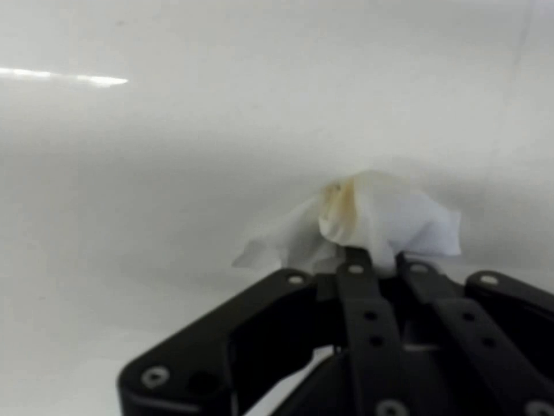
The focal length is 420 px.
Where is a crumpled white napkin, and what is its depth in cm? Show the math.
Pixel: (408, 223)
Endpoints: (274, 219), (460, 226)
Size in pixels = √((460 − 274)² + (226 − 219)²) = 186 px
Actual size ≈ 7.0 cm
Depth = focal length × actual size ÷ size in pixels = 420 × 7.0 ÷ 186 = 15.8 cm
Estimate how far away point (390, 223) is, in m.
0.147
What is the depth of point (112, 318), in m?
0.198
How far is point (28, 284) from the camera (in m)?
0.193
